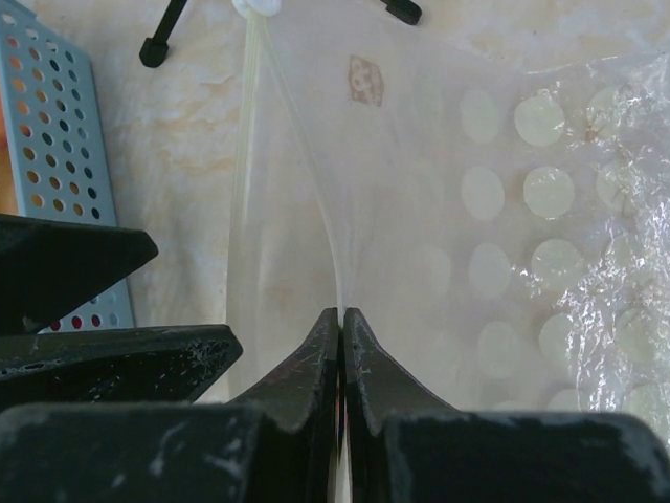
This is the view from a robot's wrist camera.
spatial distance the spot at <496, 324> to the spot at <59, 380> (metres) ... 0.221
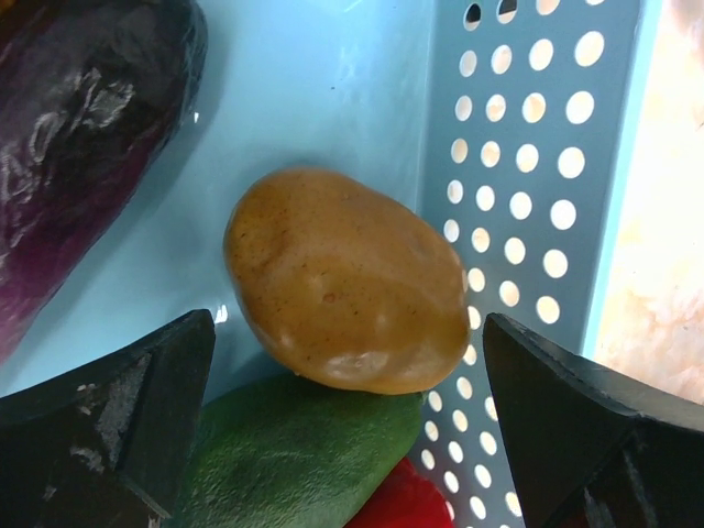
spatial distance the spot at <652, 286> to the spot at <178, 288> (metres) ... 0.275
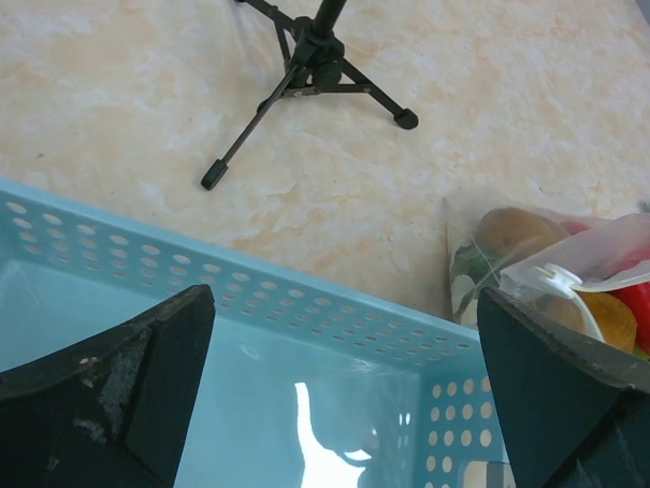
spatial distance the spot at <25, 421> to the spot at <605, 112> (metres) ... 0.644
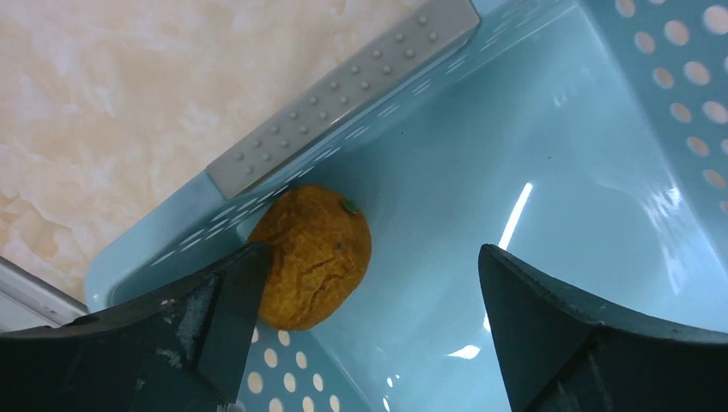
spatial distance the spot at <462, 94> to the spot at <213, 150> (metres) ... 0.123
